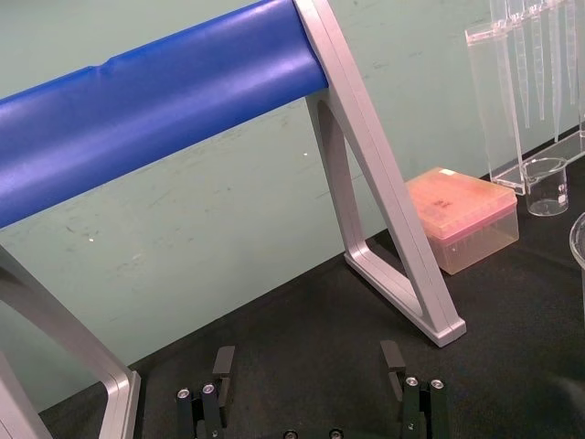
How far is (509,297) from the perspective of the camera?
270 mm

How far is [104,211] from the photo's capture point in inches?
23.13

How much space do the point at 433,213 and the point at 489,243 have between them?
0.056 metres

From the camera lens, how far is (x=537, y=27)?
274 millimetres

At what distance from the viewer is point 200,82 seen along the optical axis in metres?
0.221

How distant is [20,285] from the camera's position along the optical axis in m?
0.286

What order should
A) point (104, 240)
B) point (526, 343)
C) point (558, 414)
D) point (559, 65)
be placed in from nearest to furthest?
point (558, 414), point (526, 343), point (559, 65), point (104, 240)

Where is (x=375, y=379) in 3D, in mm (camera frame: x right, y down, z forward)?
(58, 115, 261)

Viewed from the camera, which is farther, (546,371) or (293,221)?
(293,221)

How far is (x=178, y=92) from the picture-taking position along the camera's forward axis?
0.219 metres

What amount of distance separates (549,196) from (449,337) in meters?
0.160

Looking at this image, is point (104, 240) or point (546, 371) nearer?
point (546, 371)

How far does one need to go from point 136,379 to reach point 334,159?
29.8cm

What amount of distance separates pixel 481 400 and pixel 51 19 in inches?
25.31

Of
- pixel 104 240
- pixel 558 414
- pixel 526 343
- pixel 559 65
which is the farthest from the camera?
pixel 104 240

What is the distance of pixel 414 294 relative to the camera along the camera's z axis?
0.959 ft

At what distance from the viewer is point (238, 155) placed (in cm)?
60.9

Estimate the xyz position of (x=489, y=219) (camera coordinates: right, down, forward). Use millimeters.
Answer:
(155, -1, 288)

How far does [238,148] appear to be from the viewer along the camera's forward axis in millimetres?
605

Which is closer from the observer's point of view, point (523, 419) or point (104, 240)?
point (523, 419)

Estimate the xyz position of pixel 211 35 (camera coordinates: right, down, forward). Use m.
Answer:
(-0.051, -0.112, 0.218)

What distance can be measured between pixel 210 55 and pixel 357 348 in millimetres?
241

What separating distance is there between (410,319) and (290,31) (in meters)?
0.229
